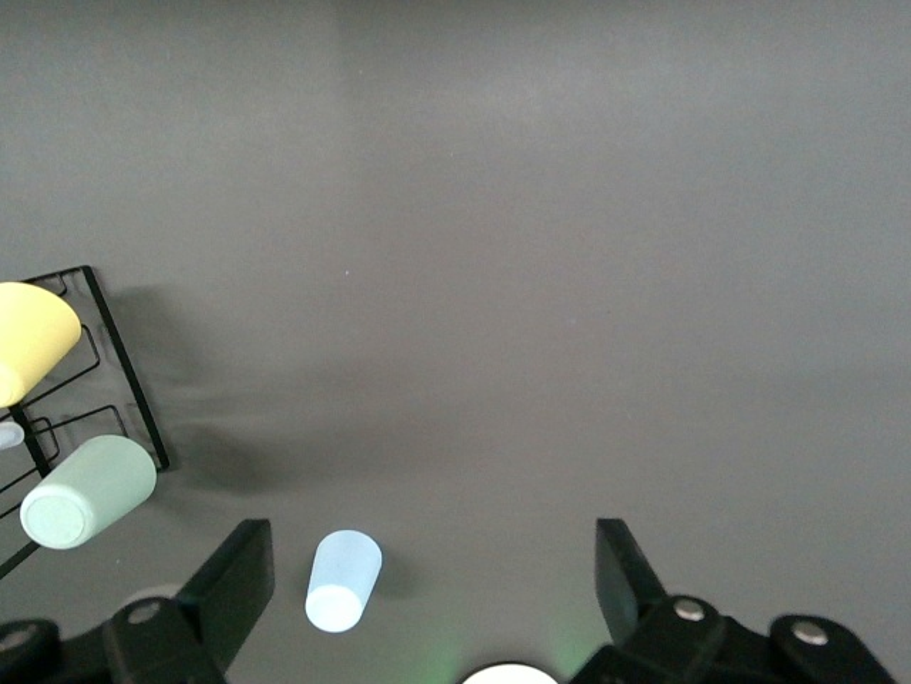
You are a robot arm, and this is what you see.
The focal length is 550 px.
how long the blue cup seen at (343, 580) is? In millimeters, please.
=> ~107 mm
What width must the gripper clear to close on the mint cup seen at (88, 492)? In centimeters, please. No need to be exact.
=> ~7 cm
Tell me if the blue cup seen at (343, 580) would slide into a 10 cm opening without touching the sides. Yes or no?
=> yes
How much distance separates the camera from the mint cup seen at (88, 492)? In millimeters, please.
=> ~448 mm
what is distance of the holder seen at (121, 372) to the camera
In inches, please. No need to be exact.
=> ~22 in
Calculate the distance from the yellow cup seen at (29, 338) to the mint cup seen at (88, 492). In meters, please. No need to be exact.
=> ~0.13 m
